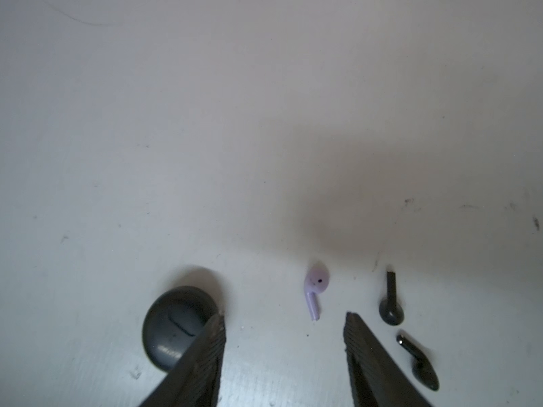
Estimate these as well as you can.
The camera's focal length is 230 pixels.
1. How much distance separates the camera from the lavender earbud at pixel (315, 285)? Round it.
approximately 6 inches
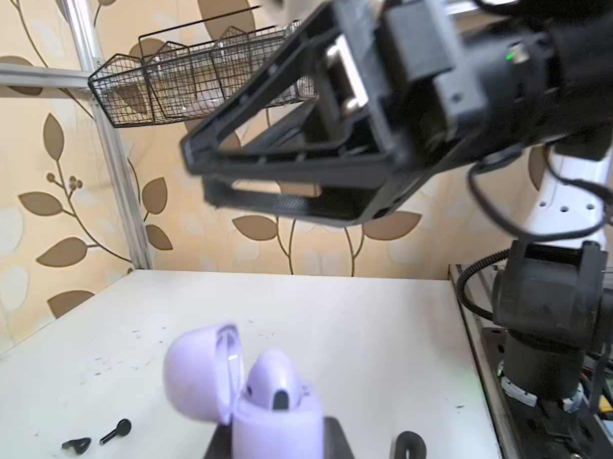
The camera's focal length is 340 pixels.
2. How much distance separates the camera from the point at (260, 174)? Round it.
approximately 5 inches
